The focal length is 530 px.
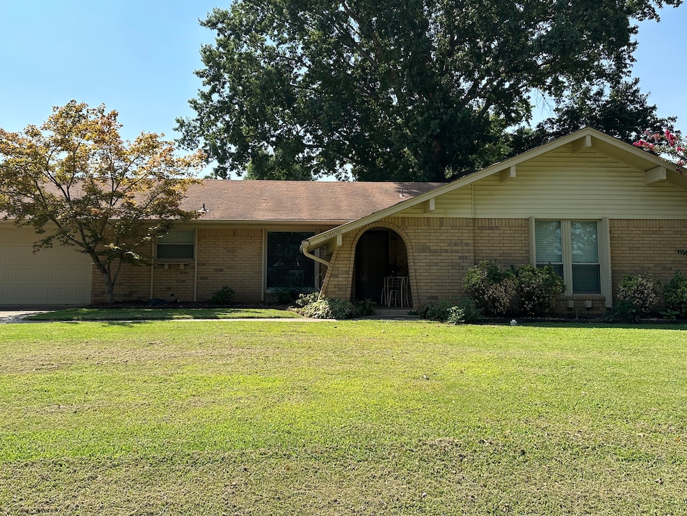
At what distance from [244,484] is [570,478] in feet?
7.18

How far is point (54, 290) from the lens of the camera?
15408 mm

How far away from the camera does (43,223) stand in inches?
508

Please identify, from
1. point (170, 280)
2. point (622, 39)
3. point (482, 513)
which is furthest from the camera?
point (622, 39)

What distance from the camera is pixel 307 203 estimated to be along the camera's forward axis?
16605 millimetres

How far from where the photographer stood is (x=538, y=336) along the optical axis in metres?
9.12

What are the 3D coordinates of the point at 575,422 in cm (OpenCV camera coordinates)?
(193, 137, 454)

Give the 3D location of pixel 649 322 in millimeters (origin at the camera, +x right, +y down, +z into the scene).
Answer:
(6574, 1382, 11699)

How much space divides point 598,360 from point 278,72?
885 inches

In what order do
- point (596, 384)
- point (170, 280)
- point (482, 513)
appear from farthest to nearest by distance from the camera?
point (170, 280) > point (596, 384) > point (482, 513)

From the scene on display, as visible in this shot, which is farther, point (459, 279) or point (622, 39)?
point (622, 39)

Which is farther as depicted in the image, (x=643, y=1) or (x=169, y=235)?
(x=643, y=1)

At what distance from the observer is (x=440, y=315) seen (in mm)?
11541

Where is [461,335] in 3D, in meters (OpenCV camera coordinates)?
(2.01, 1.30, 9.14)

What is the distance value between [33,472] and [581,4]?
2647 centimetres

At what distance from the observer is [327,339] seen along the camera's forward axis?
835 centimetres

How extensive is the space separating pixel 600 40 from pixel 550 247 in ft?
49.5

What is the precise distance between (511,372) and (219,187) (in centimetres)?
1402

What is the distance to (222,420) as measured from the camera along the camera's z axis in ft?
14.4

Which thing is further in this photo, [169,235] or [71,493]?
[169,235]

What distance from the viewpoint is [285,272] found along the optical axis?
51.5 feet

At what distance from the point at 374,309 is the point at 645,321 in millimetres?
5971

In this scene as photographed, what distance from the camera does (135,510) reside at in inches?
124
